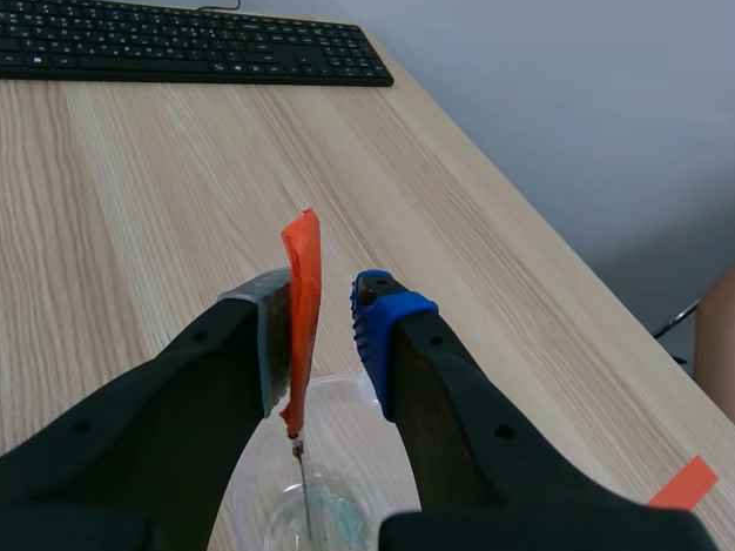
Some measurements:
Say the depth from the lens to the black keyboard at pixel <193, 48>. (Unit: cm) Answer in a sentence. In this image, the depth of the black keyboard at pixel <193, 48> is roughly 46.2 cm.
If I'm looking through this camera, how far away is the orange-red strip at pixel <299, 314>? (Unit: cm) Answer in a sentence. The orange-red strip at pixel <299, 314> sits 11.4 cm from the camera.
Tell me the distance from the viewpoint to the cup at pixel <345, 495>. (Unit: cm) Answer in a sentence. The estimated depth of the cup at pixel <345, 495> from the camera is 25.2 cm.
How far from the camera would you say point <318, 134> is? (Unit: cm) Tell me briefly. The distance between the lens and point <318, 134> is 45.5 cm.
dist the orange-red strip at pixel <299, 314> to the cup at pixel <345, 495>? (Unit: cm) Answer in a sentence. The actual distance between the orange-red strip at pixel <299, 314> and the cup at pixel <345, 495> is close to 17.8 cm.
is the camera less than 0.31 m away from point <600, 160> no
